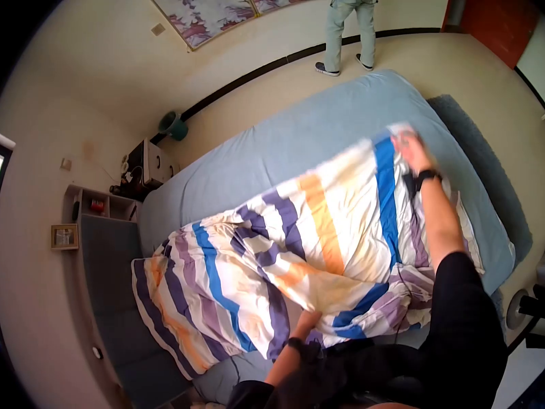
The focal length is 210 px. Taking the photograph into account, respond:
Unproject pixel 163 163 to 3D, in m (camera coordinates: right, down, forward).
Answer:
(-0.883, -0.340, 1.502)

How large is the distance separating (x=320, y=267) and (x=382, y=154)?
1.687 ft

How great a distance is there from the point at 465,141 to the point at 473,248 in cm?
122.5

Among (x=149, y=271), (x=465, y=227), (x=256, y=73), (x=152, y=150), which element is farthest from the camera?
(x=256, y=73)

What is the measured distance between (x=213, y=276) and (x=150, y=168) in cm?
97.9

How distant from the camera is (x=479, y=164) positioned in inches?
43.90

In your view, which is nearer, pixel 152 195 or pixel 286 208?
pixel 286 208

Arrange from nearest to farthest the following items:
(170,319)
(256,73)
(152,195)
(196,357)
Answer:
1. (196,357)
2. (170,319)
3. (152,195)
4. (256,73)

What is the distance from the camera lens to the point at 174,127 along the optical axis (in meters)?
1.693

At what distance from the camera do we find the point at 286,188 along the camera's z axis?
29.54 inches

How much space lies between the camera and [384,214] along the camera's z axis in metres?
0.744

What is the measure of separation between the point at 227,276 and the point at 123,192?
3.692 feet

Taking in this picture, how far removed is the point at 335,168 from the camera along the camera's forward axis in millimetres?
693

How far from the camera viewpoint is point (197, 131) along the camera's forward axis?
6.440 feet

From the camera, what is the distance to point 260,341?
69.3 centimetres

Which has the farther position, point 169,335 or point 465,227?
point 169,335

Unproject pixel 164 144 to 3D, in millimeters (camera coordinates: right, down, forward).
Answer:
(-1074, -596, 1813)

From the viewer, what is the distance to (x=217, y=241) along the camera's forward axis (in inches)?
37.93

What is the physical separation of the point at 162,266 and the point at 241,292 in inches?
22.23

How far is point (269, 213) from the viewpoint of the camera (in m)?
0.921

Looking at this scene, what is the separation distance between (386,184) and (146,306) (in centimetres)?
132.7

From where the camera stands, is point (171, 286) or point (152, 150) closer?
point (171, 286)

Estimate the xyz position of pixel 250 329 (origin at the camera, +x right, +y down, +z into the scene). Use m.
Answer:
(-0.104, 0.509, 0.752)
